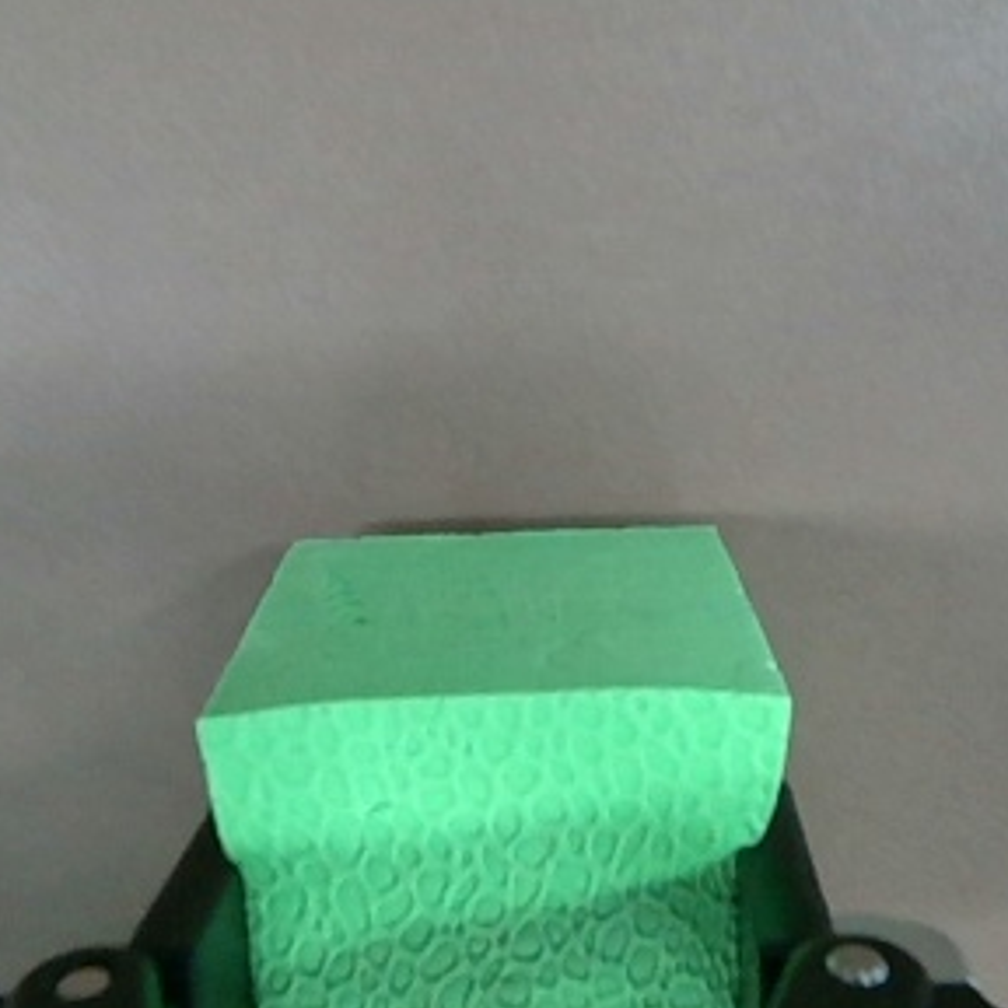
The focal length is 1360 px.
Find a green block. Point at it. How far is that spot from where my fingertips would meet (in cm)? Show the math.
Where the fingertips would meet: pixel (504, 845), depth ≈ 16.4 cm
Green block: pixel (495, 750), depth ≈ 13.2 cm
Ahead = object depth - fingertip depth = 13.2 - 16.4 = -3.2 cm
Right of the fingertips ≈ 0.1 cm
Down from the fingertips ≈ -2.1 cm
Distance = sqrt(ahead^2 + right^2 + down^2) = sqrt((-3.2)^2 + 0.1^2 + (-2.1)^2) = 3.8 cm
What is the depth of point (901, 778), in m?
0.20
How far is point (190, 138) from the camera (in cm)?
19.9
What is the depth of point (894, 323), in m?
0.20
